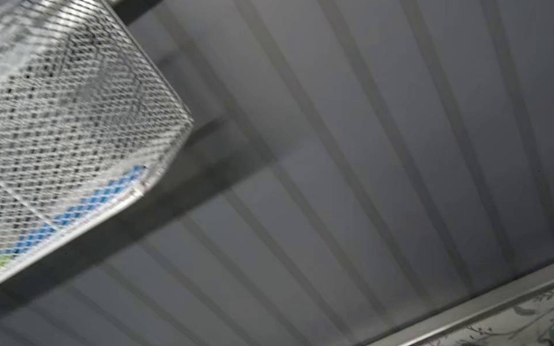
- Find which of the point at (249,39) and the point at (145,221) lies farther from the camera.
= point at (145,221)
- Estimate the distance that separates the point at (117,187) and the point at (163,33). Measure in cm. Digits only.
= 13.4
- Camera distance of the point at (432,177), in cm? Digits only.
= 37.4
- At what distance from the camera does the point at (163,33) appear, in cm? Digits only.
= 33.8
- How much more distant from the viewpoint is the point at (451,154) than the point at (117,187), in cm? Digits only.
= 9.5
- Could you estimate how far the point at (414,67) is from the camera, in cm? Digits only.
= 32.5
- What's the as-the-crow-flies distance from the point at (249,39) to the point at (414,67), in cm? Digits only.
= 14.0
